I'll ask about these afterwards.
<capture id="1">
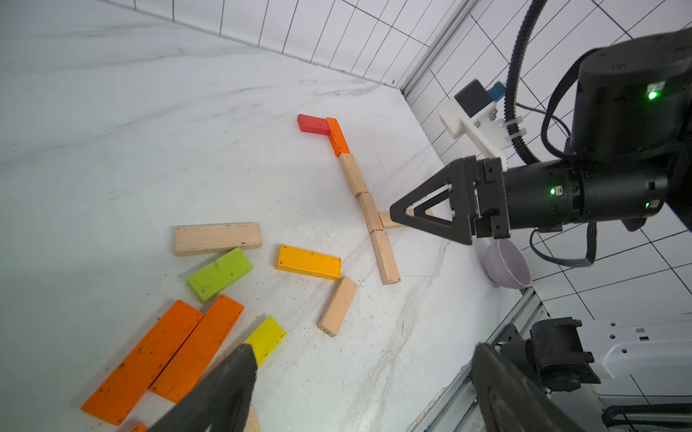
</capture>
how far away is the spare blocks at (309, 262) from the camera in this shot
33.1 centimetres

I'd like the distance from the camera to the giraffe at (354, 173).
46.9 centimetres

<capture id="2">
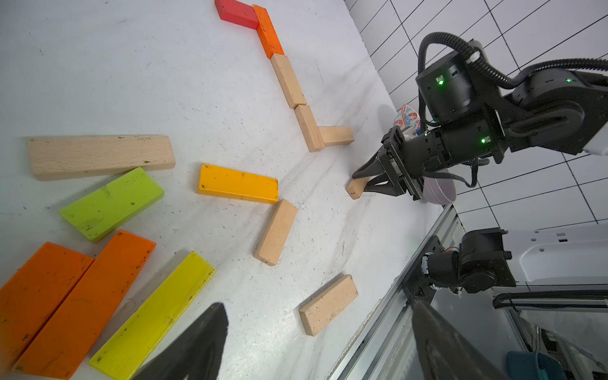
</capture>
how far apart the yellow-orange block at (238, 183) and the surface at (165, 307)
12.5 centimetres

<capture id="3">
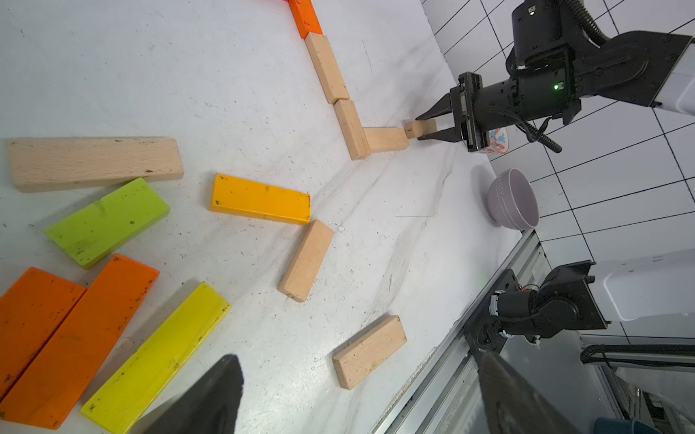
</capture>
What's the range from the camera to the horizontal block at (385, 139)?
38.7 centimetres

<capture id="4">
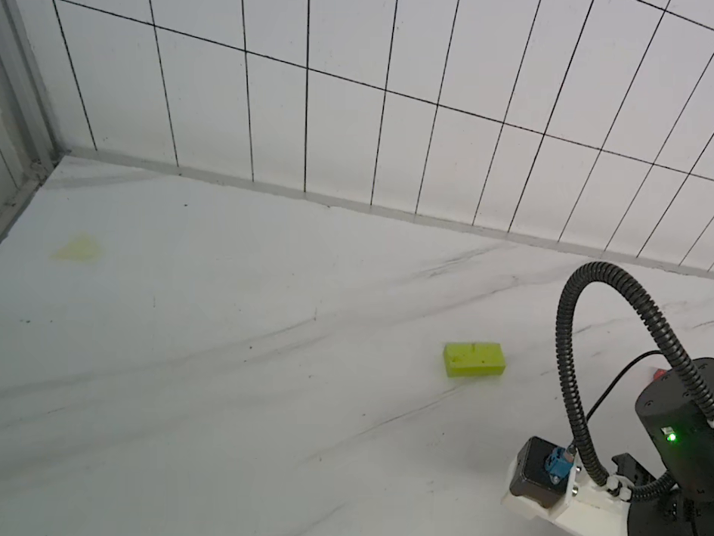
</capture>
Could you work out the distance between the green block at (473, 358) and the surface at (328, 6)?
34.7 centimetres

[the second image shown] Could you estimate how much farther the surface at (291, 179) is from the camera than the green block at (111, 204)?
13.9 centimetres

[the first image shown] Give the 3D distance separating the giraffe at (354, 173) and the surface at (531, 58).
54.2 centimetres

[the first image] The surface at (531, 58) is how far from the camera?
60.4 centimetres

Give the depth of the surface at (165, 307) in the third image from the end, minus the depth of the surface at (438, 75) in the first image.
-59.9 centimetres

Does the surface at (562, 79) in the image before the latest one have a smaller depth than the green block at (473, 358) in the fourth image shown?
Yep

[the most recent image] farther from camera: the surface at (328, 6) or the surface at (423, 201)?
The surface at (423, 201)

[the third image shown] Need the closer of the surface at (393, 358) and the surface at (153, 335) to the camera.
The surface at (153, 335)

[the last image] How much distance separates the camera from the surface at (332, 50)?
57.5 centimetres

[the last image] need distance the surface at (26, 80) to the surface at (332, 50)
28.2 centimetres

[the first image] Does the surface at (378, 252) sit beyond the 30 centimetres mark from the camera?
Yep

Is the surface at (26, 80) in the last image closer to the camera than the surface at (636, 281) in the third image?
Nope

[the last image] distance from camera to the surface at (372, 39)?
56.0 centimetres

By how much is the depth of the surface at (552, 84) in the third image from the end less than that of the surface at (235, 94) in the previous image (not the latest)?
8.1 centimetres

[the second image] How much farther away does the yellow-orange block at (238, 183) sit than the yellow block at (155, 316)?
7.6 centimetres

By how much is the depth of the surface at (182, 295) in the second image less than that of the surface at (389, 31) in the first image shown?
46.5 centimetres

